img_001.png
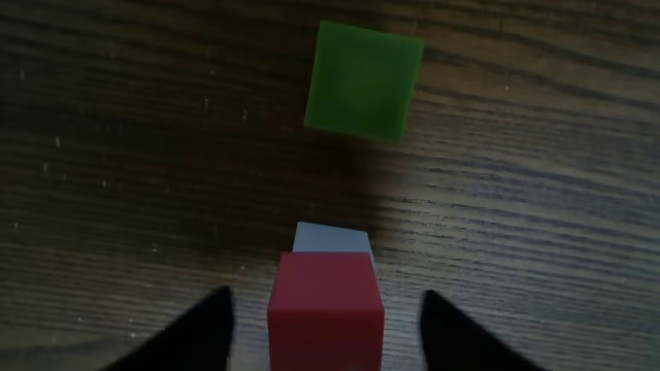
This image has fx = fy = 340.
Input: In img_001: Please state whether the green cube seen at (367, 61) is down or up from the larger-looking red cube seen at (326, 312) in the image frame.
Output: up
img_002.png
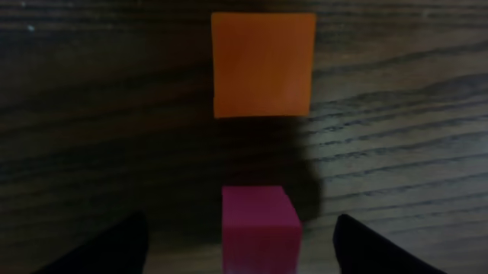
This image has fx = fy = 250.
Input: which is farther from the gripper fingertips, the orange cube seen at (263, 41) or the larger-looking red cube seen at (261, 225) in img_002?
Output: orange cube
